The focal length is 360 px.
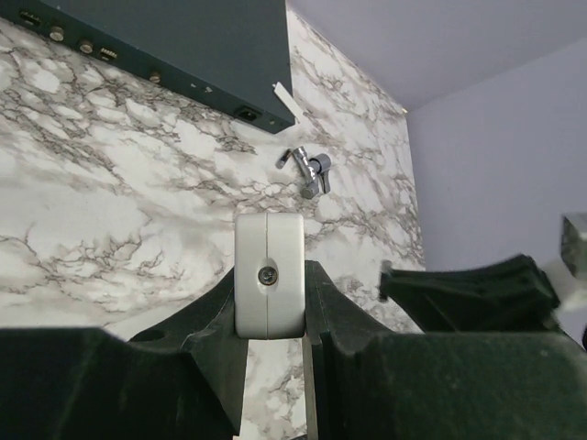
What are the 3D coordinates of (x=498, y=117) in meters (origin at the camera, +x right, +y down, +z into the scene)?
(0.489, -0.258, 0.859)

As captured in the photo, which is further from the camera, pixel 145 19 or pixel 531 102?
pixel 531 102

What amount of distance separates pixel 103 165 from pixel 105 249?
0.08 m

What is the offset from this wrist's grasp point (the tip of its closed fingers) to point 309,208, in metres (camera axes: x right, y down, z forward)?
(0.028, -0.044, 0.426)

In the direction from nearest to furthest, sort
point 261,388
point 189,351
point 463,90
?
point 189,351 < point 261,388 < point 463,90

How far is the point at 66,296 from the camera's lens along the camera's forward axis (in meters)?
0.30

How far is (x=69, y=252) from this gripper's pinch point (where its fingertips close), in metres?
0.25

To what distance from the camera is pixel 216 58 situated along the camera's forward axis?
42.8cm

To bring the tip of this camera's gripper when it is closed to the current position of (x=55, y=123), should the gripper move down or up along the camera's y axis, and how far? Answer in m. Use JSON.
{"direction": "up", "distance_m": 0.110}

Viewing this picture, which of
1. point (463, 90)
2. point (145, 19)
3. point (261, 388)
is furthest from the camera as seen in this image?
point (463, 90)

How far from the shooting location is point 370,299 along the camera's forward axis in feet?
2.15

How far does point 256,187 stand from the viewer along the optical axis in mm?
495

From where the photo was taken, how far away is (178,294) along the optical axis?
376 millimetres

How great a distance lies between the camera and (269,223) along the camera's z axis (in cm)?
9.7

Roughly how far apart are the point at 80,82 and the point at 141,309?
22.8 centimetres

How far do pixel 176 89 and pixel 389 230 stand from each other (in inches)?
20.53

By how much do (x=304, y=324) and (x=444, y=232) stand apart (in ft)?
2.88

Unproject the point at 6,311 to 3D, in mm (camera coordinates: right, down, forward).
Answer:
(-219, 66, 268)

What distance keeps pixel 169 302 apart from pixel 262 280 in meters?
0.30

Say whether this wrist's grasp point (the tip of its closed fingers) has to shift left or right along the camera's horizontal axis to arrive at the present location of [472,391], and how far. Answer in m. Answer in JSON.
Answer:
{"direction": "right", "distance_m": 0.022}

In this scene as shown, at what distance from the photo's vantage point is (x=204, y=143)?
17.40 inches

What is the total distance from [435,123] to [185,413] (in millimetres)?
1033

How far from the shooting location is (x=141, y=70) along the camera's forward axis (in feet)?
1.24

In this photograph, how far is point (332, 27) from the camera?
721 mm

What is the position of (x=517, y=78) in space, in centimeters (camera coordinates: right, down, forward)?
(52.8, -34.8, 84.5)

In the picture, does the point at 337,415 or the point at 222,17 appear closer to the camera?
the point at 337,415
